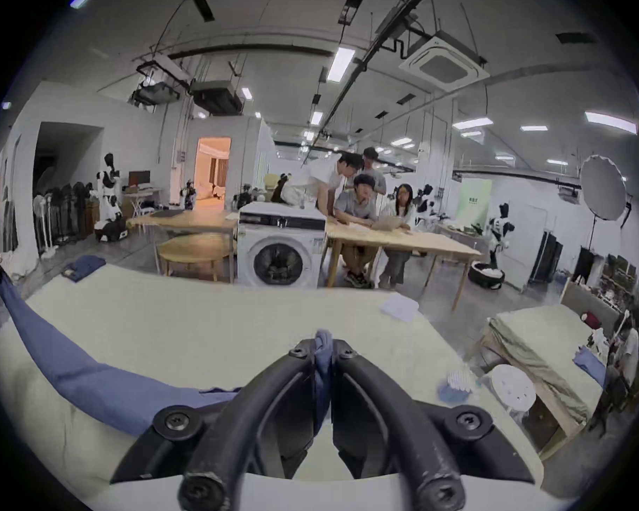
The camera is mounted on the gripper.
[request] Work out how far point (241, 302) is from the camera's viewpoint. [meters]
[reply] 0.739 m
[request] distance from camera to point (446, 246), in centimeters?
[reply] 163.6 cm
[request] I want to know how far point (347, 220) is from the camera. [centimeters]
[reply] 194.8 cm
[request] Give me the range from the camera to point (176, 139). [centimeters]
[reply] 405.3 cm
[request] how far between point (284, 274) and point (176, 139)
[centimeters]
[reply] 575.5 cm
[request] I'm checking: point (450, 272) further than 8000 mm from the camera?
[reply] no
